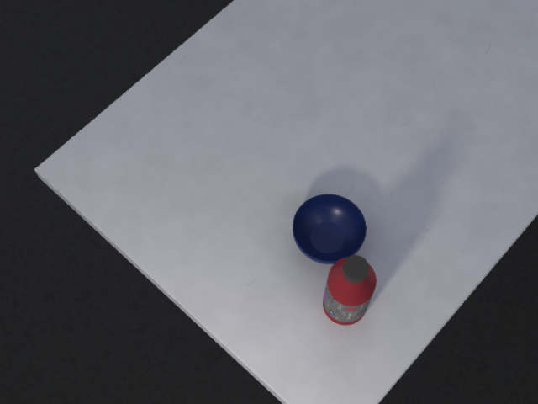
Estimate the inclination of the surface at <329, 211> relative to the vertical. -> around 51 deg
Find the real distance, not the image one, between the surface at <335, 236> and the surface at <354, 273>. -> around 17.0 cm
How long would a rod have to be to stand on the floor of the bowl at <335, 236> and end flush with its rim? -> around 3.5 cm
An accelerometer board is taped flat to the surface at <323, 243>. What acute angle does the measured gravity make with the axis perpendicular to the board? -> around 0 deg
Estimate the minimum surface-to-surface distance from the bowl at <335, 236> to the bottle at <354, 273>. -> around 1.7 cm
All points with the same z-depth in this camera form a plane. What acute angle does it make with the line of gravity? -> around 65 deg
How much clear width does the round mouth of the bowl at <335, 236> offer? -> around 9.5 cm
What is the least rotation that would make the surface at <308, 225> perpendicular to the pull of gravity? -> around 31 deg
